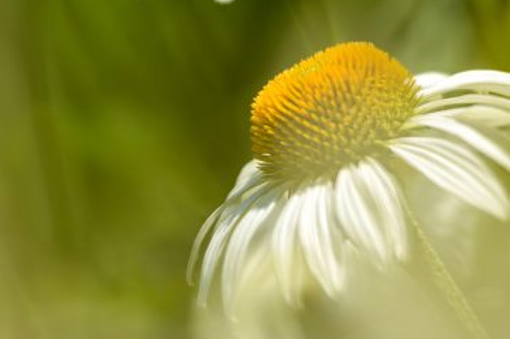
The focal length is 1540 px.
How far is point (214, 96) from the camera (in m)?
0.468
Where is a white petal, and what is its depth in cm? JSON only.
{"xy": [242, 247], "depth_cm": 28.4}
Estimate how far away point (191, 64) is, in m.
0.481
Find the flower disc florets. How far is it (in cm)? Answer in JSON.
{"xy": [331, 110], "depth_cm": 29.3}
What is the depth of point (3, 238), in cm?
46.1
